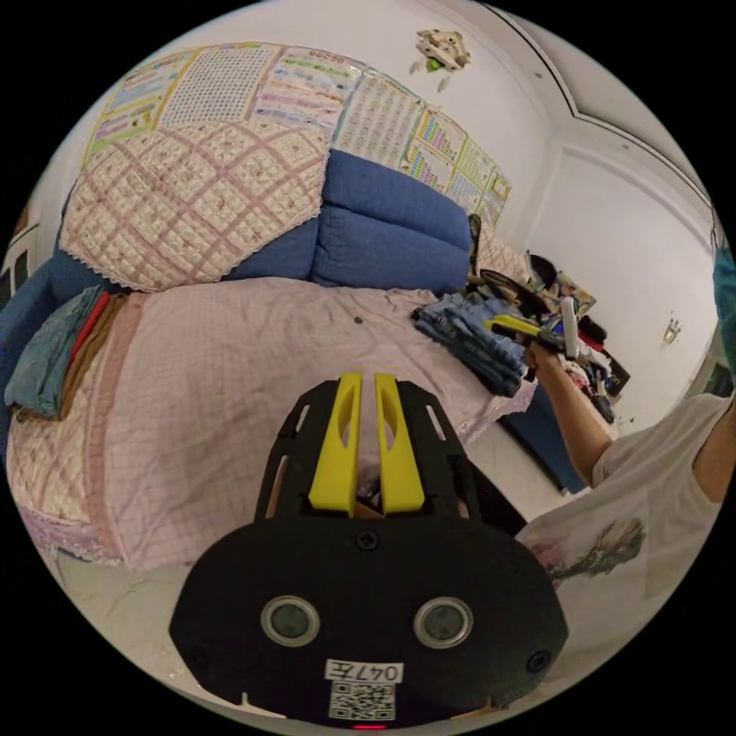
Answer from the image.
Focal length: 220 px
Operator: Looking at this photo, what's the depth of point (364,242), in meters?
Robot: 0.734 meters.
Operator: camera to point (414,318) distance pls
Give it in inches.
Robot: 30.8 inches.
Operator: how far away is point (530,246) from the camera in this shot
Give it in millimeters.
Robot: 1788 millimeters.
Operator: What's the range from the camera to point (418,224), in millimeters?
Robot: 853 millimeters.
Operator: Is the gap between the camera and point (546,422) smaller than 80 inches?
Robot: Yes.
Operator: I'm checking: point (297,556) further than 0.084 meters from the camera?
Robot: No.
